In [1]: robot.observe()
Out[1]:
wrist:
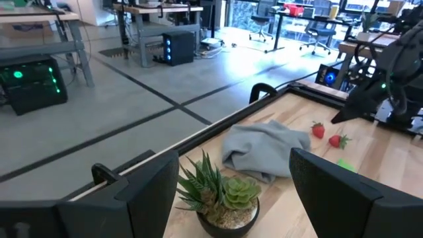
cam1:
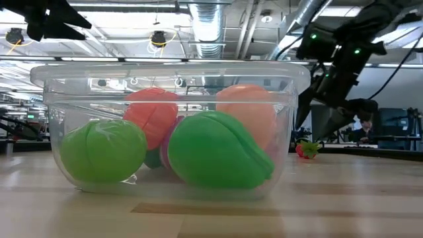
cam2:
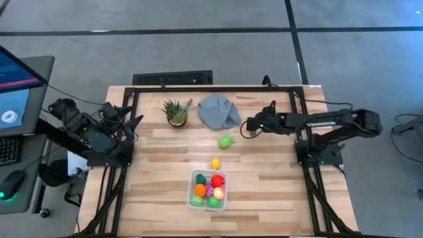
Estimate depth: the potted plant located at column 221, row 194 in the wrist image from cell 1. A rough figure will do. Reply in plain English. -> The estimated depth of the potted plant located at column 221, row 194 in the wrist image from cell 1 from the camera is 32 cm.
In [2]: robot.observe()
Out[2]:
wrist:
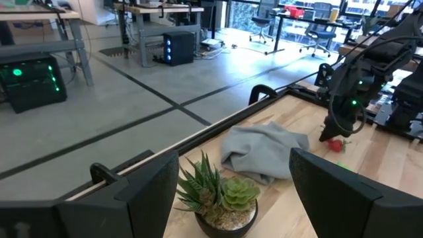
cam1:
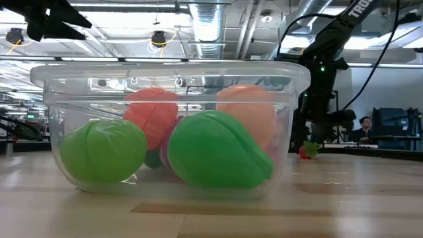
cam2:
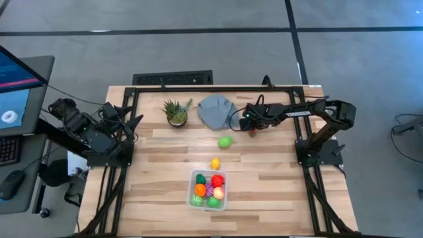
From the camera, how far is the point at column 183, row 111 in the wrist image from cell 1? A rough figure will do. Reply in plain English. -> The point at column 183, row 111 in the wrist image from cell 1 has a depth from the camera of 240 cm.
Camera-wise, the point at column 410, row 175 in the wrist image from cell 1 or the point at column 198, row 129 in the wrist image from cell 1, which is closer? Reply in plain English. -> Of the point at column 410, row 175 in the wrist image from cell 1 and the point at column 198, row 129 in the wrist image from cell 1, the camera is closer to the point at column 410, row 175 in the wrist image from cell 1.
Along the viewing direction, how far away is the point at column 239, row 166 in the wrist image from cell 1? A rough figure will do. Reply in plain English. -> The scene depth at the point at column 239, row 166 in the wrist image from cell 1 is 45 cm.
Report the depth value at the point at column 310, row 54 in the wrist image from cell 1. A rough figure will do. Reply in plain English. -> The distance from the camera to the point at column 310, row 54 in the wrist image from cell 1 is 483 cm.
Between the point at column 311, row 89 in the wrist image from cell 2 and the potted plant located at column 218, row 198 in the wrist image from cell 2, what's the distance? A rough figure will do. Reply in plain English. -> The distance separating the point at column 311, row 89 in the wrist image from cell 2 and the potted plant located at column 218, row 198 in the wrist image from cell 2 is roughly 75 cm.
